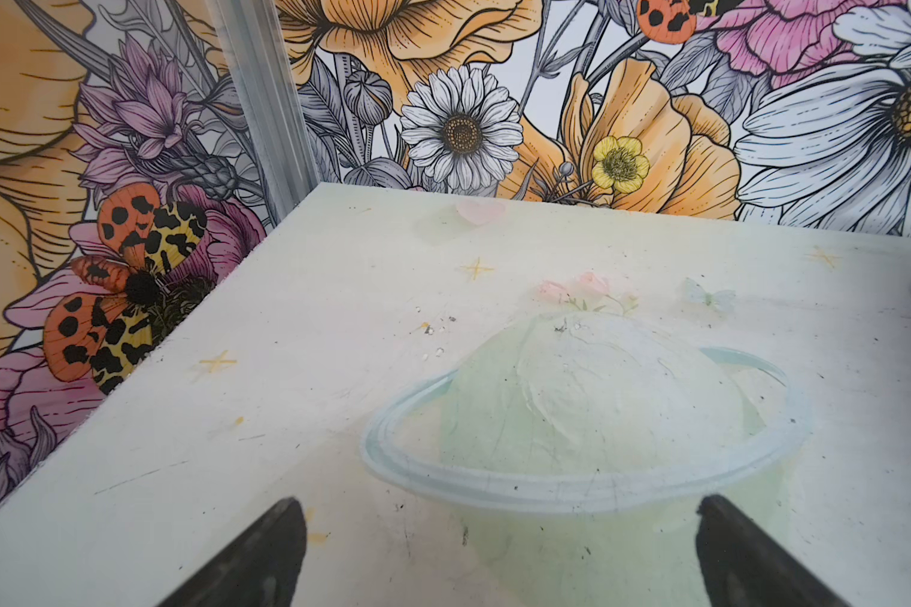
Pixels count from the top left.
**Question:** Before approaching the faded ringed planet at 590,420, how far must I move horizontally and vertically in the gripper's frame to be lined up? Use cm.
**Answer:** 5.5 centimetres to the right; 8.6 centimetres down

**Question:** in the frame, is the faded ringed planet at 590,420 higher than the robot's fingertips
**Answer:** yes

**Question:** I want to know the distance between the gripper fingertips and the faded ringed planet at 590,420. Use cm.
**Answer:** approx 16.0 centimetres

